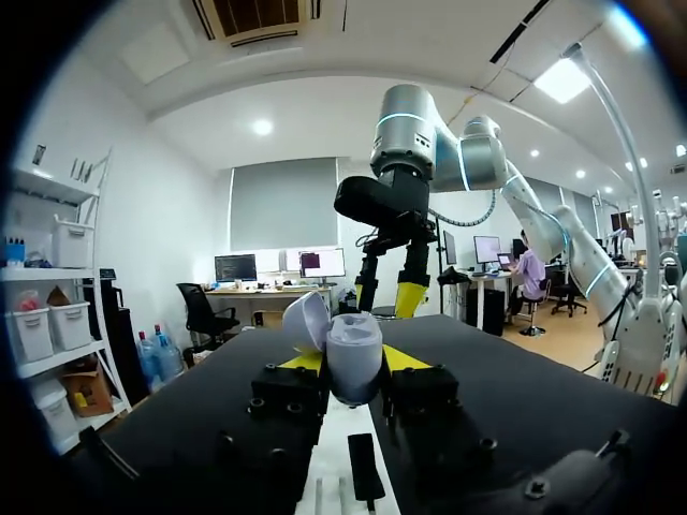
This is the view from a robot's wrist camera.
Quick one: depth of the case located at (x=352, y=354)? Give it in m. No need to be exact.
0.1 m
Which is more close to camera, point (x=376, y=283) or point (x=245, y=207)?
A. point (x=376, y=283)
B. point (x=245, y=207)
A
distance from camera to point (x=217, y=238)?
A. 1.3 m
B. 0.6 m
C. 2.8 m
C
Which would the camera see as farther away: point (x=375, y=370) or point (x=277, y=131)?
A. point (x=375, y=370)
B. point (x=277, y=131)
B
Which has the larger depth value, point (x=280, y=263) or point (x=265, y=432)?
A. point (x=265, y=432)
B. point (x=280, y=263)
B
How far apart, point to point, are the case located at (x=352, y=354) and point (x=376, y=283)?
A. 0.4 m
B. 0.7 m
C. 0.2 m
C
